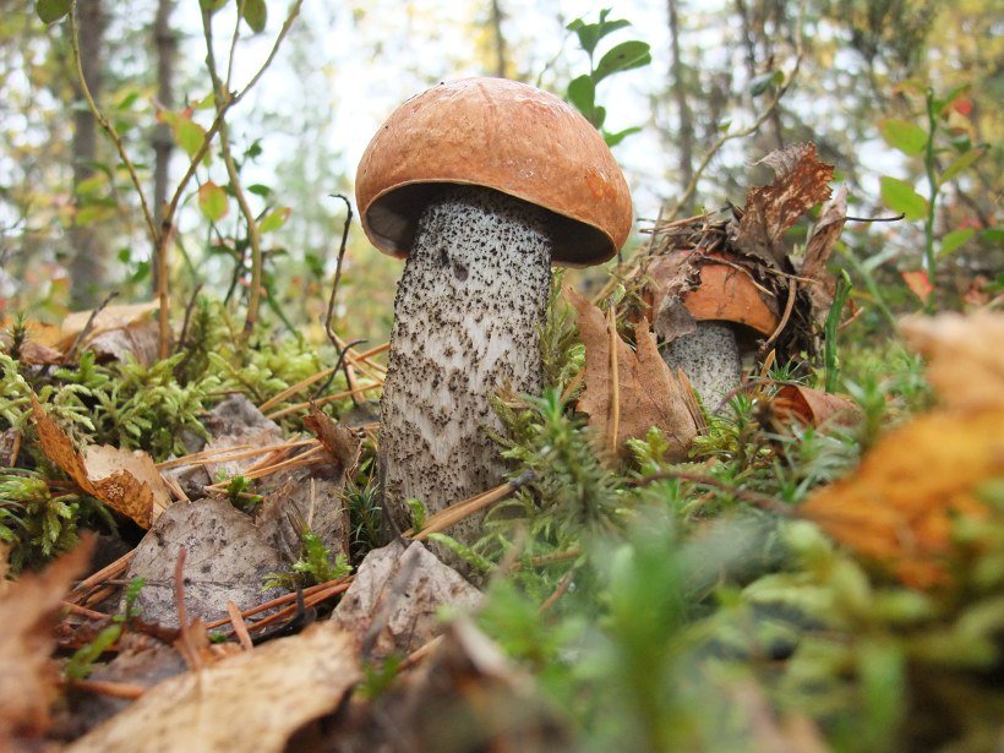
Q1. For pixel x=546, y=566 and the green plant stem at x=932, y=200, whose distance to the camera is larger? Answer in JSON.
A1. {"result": "green plant stem at x=932, y=200"}

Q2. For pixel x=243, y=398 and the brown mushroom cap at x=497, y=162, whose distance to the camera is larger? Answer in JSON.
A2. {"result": "pixel x=243, y=398"}

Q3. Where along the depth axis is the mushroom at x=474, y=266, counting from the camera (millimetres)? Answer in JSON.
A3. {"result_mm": 265}

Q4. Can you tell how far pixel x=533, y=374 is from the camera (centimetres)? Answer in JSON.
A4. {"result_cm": 27.0}

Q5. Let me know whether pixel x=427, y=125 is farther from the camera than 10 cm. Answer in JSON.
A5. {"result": true}

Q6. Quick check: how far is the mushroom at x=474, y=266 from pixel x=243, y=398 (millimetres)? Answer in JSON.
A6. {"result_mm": 134}

